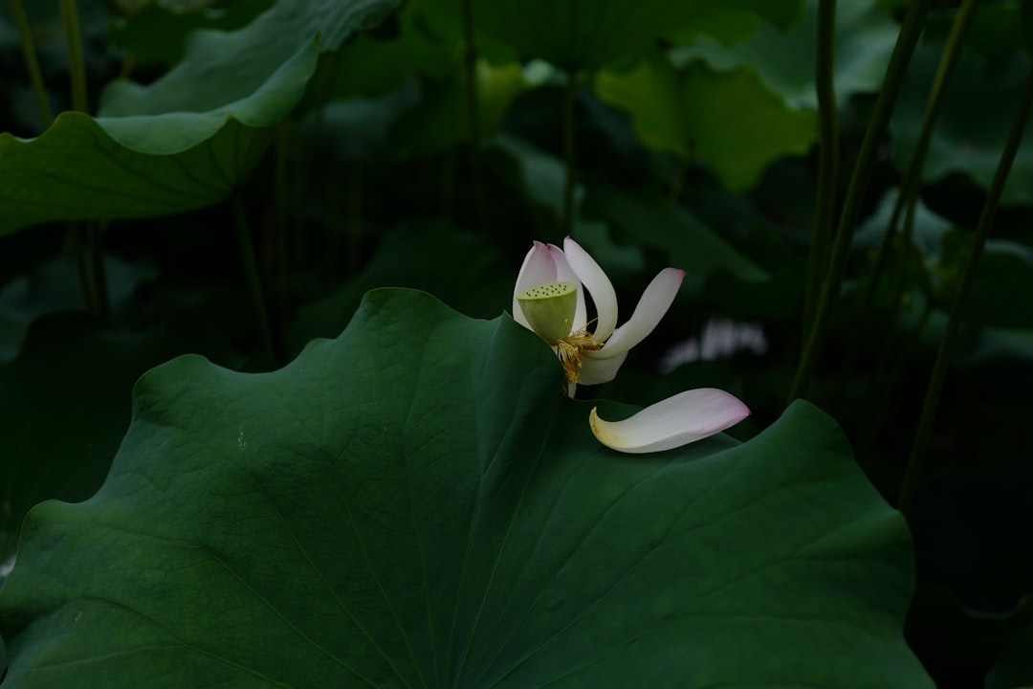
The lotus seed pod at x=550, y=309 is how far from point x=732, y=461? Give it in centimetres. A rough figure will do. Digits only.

14

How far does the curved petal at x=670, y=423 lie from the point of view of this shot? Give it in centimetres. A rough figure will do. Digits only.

81

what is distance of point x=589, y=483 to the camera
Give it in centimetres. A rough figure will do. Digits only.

82

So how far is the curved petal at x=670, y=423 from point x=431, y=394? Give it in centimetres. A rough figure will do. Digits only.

14

